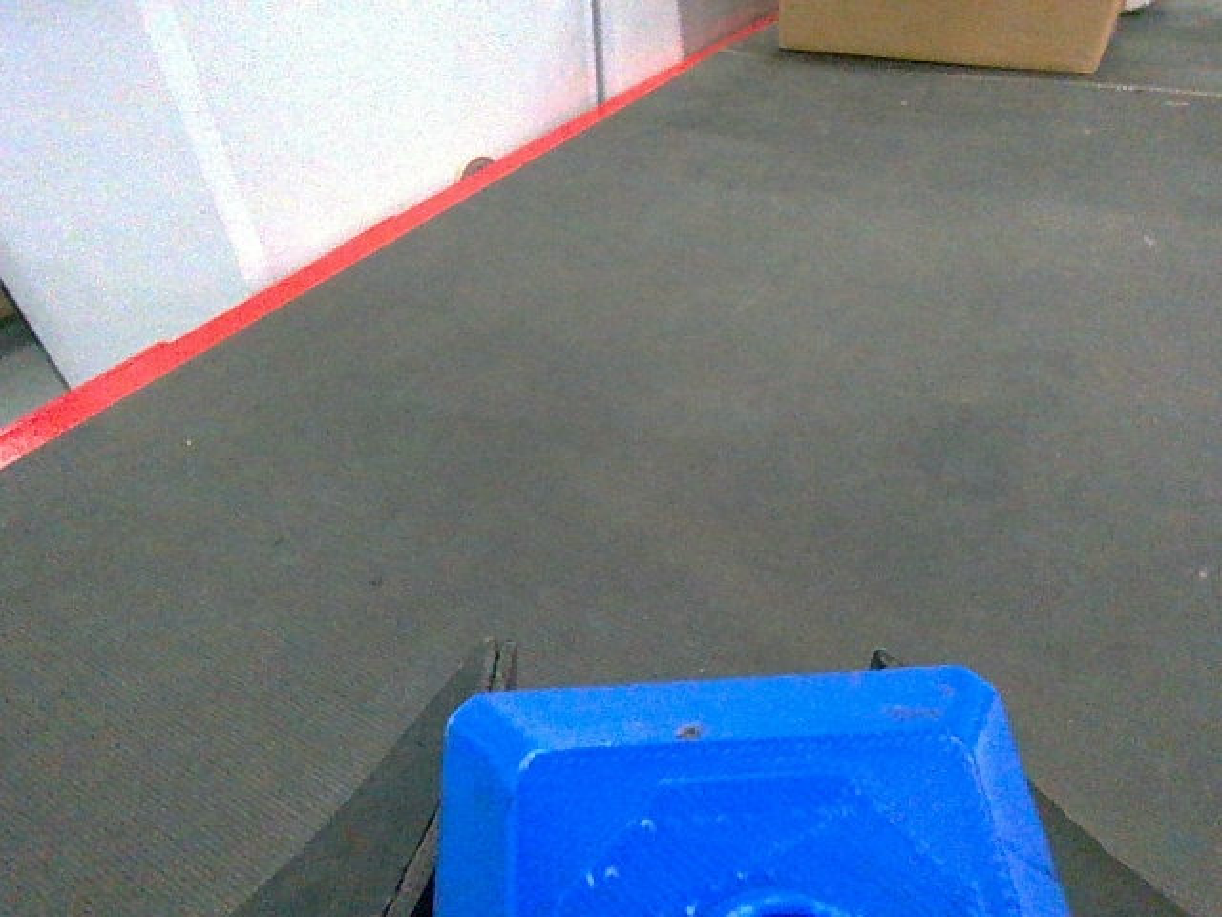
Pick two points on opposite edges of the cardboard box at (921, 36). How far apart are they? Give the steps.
Physical size: about 45.9 cm
Opposite edges: (779, 36), (1110, 36)
Apparent size = 1110 - 779 = 331 px
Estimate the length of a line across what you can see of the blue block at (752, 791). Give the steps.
Physical size: about 4.8 cm
Opposite edges: (443, 791), (1028, 791)
Apparent size = 1028 - 443 = 585 px
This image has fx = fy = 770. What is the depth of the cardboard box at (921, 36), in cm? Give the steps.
Depth = focal length * physical size / apparent size = 770 * 45.9 / 331 = 106.8 cm
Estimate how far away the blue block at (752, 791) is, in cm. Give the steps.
Depth = focal length * physical size / apparent size = 770 * 4.8 / 585 = 6.3 cm
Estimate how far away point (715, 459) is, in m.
0.458
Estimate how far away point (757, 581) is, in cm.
38.3
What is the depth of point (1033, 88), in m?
1.024
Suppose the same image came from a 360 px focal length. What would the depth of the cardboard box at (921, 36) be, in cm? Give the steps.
Depth = focal length * physical size / apparent size = 360 * 45.9 / 331 = 49.9 cm
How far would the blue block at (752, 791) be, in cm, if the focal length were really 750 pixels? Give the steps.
Depth = focal length * physical size / apparent size = 750 * 4.8 / 585 = 6.2 cm
